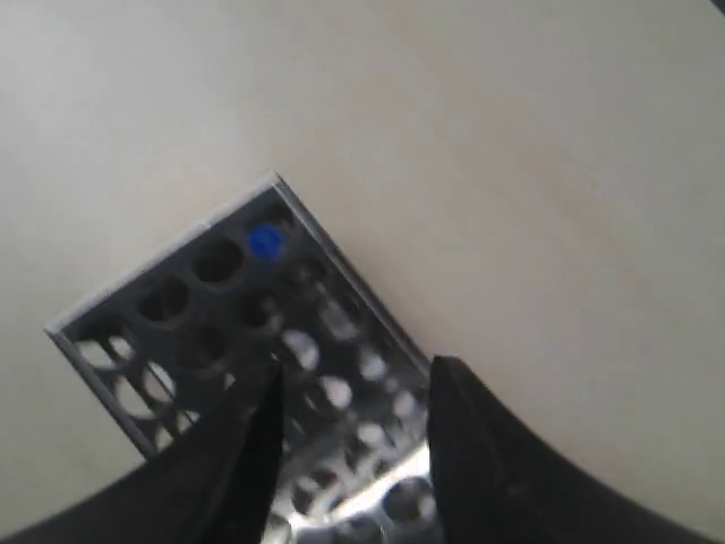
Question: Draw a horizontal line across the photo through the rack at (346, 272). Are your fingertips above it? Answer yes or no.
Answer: no

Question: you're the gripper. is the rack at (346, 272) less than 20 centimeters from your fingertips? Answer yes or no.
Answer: yes

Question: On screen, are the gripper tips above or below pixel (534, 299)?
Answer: below

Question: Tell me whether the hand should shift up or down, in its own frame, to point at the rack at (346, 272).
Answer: down

